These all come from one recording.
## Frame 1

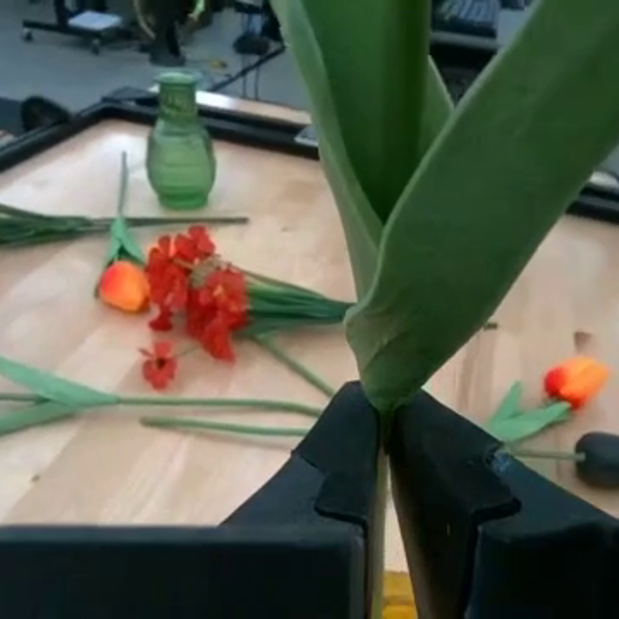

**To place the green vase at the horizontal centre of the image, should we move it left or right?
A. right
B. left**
A

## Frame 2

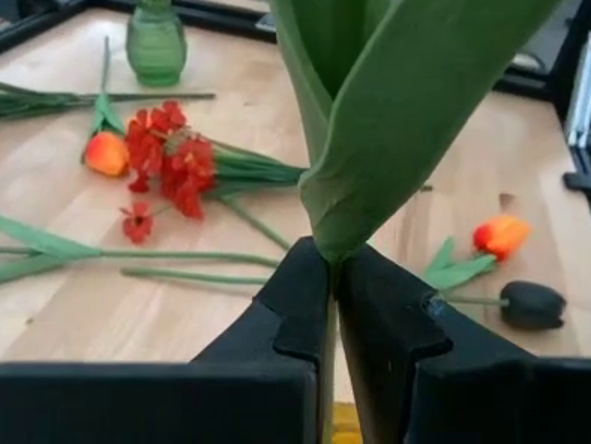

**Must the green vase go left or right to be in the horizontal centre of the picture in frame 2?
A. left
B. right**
B

